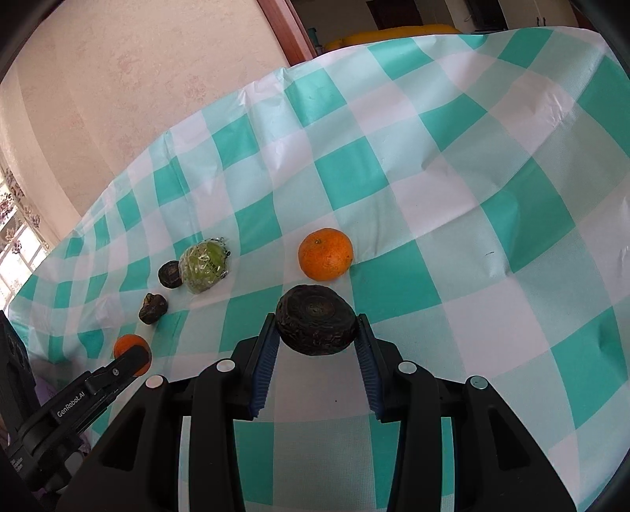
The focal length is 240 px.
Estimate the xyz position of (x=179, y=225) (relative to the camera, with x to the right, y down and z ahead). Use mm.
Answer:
(-189, -50, 295)

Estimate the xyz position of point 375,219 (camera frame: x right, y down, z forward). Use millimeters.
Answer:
(49, -36, 199)

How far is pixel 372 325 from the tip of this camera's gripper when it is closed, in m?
0.041

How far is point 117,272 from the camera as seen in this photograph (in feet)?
1.021

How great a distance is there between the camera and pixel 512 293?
119mm

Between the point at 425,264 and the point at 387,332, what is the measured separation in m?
0.057

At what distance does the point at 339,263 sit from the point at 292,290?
57 millimetres

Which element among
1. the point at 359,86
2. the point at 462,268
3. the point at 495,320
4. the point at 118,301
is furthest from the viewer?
the point at 118,301

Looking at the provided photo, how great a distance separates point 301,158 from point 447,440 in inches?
10.53

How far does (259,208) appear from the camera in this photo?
10.34 inches

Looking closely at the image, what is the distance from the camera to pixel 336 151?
0.723 feet

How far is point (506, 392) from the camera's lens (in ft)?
0.279

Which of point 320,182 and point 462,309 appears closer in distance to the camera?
point 462,309

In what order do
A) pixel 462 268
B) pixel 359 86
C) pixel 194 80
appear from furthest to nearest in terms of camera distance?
pixel 194 80, pixel 359 86, pixel 462 268

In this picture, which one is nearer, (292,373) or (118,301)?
(292,373)

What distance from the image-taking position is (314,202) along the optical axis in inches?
9.00

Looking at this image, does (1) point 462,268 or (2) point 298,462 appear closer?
(2) point 298,462

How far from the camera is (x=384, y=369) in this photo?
79 millimetres

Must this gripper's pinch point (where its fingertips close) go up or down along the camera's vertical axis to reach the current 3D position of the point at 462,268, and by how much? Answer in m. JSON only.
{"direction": "up", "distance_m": 0.032}

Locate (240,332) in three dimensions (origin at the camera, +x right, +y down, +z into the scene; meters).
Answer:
(-0.062, 0.058, 0.187)

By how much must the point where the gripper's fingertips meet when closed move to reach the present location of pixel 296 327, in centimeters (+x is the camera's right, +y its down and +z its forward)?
(-1.0, -0.6, -2.0)

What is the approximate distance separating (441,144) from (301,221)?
0.151m

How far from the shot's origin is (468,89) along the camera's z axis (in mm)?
151

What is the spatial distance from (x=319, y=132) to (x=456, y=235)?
0.174 m

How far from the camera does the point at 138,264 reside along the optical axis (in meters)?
0.312

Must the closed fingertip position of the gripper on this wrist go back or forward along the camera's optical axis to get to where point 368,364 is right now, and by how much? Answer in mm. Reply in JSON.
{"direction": "back", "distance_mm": 40}

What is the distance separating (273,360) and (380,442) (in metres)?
0.072
